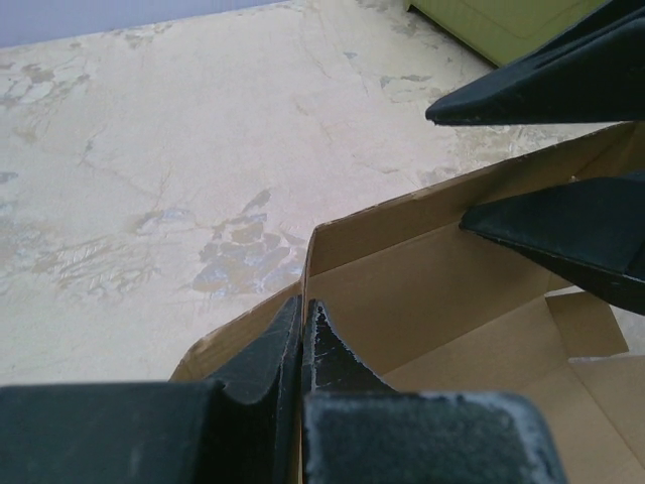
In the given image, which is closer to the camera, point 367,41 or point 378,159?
point 378,159

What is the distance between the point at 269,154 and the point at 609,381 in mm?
339

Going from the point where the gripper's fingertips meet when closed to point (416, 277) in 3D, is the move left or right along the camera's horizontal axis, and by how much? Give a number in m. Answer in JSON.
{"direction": "right", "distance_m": 0.053}

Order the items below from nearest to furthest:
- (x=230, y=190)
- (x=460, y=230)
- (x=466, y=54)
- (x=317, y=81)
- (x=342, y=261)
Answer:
(x=342, y=261), (x=460, y=230), (x=230, y=190), (x=317, y=81), (x=466, y=54)

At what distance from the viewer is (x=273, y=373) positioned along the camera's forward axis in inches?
3.18

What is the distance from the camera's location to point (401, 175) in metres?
0.39

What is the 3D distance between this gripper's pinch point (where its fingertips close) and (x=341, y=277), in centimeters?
3.3

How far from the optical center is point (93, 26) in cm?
51.2

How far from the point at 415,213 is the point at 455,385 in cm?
14.6

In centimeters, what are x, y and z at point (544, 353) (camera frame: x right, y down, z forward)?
(15.3, 7.7, 27.6)

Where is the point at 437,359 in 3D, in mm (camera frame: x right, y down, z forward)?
(72, 75, 259)

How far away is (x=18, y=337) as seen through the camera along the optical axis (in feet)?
0.90

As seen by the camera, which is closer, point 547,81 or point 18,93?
point 547,81

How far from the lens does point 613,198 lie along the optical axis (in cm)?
15.6

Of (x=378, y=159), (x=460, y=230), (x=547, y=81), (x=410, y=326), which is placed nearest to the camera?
(x=547, y=81)

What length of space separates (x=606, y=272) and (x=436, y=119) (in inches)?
3.21

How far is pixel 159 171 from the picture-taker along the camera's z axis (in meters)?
0.37

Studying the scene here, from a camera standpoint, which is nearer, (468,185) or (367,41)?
(468,185)

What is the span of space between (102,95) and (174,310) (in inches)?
11.76

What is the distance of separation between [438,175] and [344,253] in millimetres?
259

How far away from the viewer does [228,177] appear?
374 mm

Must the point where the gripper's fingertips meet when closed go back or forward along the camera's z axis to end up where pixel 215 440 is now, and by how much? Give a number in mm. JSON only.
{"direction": "back", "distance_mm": 109}

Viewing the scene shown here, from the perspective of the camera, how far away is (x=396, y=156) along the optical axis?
404 millimetres

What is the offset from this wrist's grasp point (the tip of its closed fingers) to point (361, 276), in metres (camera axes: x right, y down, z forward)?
(0.023, -0.010, 0.034)

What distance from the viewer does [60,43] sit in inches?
19.60

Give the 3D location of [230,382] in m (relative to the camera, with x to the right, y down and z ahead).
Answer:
(-0.019, 0.026, 0.075)

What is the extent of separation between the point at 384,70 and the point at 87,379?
458 millimetres
